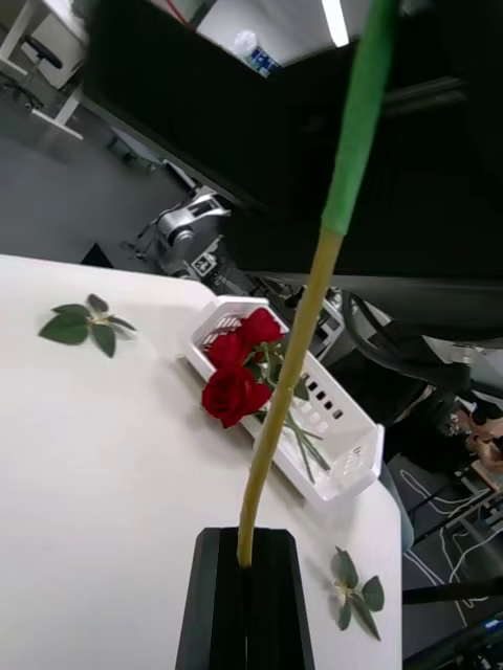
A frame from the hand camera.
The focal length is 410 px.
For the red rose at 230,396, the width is 8.2 centimetres.
